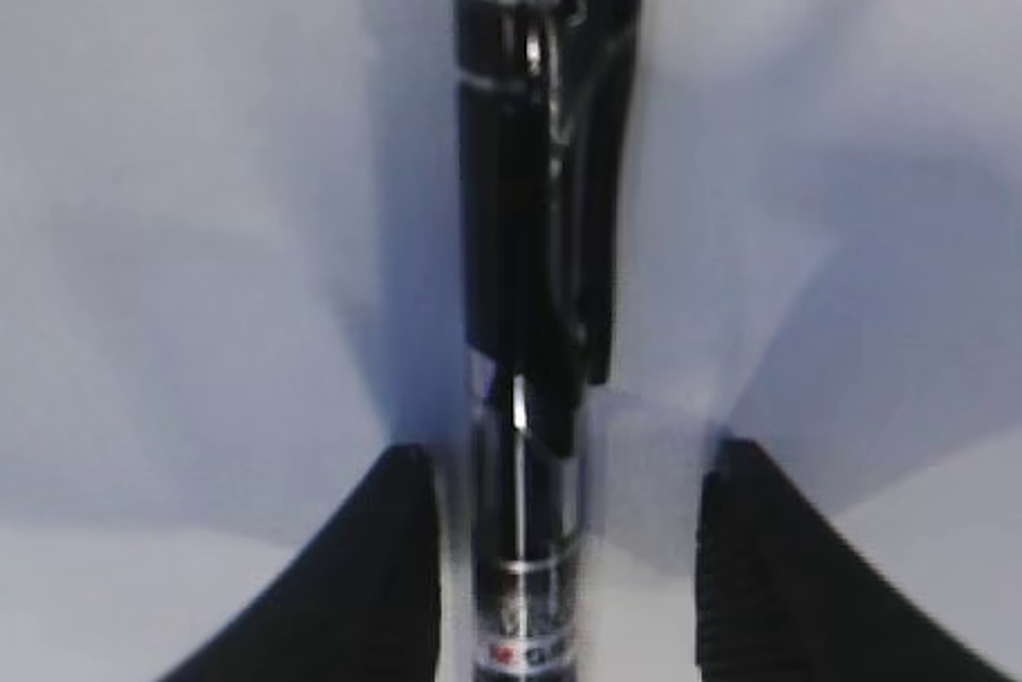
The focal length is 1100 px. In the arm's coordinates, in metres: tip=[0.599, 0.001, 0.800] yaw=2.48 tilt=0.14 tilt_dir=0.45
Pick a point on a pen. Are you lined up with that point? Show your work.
Pen: at (547, 5)
Spot straight below the gripper: (563, 475)
Gap right in the picture ~ -0.003 m
Gap up in the picture ~ 0.054 m
Picture right, in the arm's axes = (cos(yaw), sin(yaw)) = (cos(2.48), sin(2.48)) = (-0.789, 0.614)
Picture up, in the arm's axes = (-sin(yaw), cos(yaw)) = (-0.614, -0.789)
Move = gap right * picture right + gap up * picture up = -0.003 * (-0.789, 0.614) + 0.054 * (-0.614, -0.789) = (-0.031, -0.044) m
Target = tip + move = (0.599, 0.001) + (-0.031, -0.044) = (0.568, -0.043) m
Distance to move = sqrt((-0.031)**2 + (-0.044)**2) = 0.054 m
Lined up (within 0.02 m)? 0.054 >= 0.02, so no
